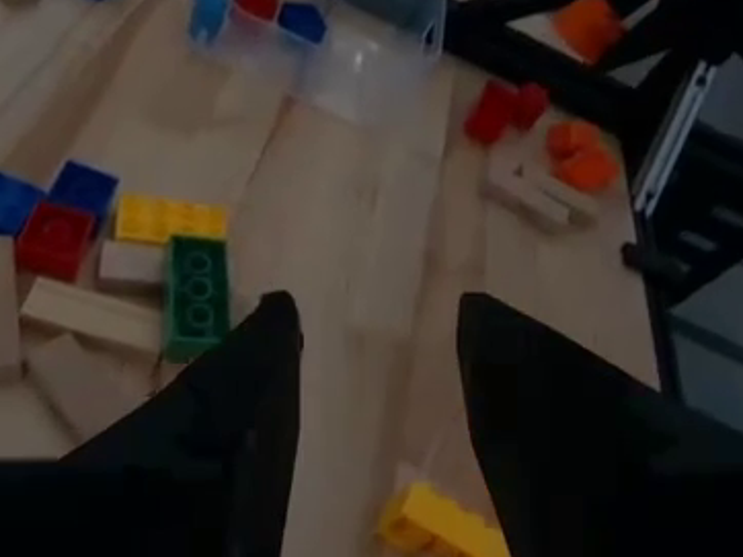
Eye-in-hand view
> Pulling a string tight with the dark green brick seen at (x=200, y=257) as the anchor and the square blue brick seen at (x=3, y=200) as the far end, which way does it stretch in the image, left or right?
Left
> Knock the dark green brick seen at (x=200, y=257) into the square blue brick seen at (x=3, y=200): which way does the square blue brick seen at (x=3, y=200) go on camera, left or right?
Left
